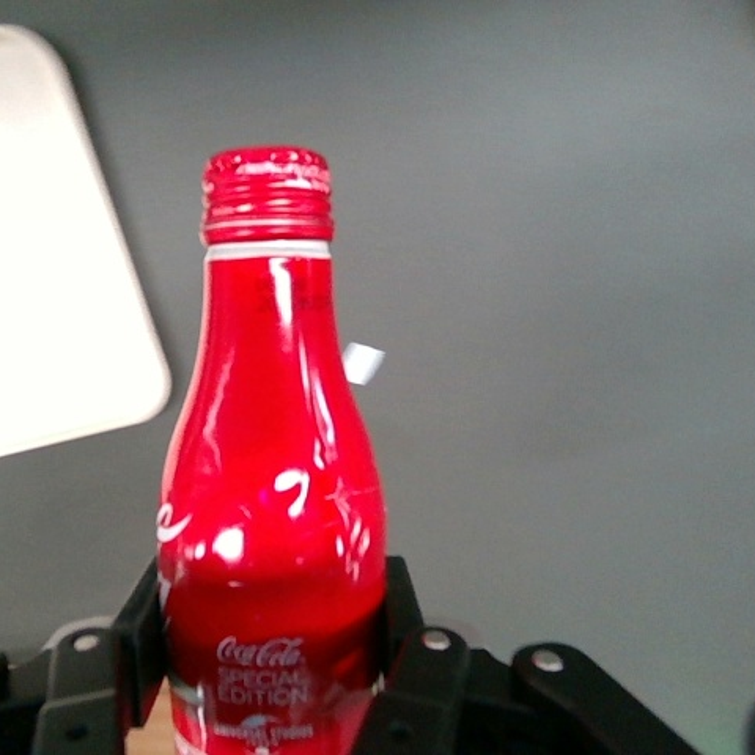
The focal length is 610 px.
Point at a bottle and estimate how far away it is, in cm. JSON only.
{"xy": [271, 518], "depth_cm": 11.3}
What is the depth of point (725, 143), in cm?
40.5
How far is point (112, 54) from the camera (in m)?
0.37
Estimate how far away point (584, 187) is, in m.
0.41
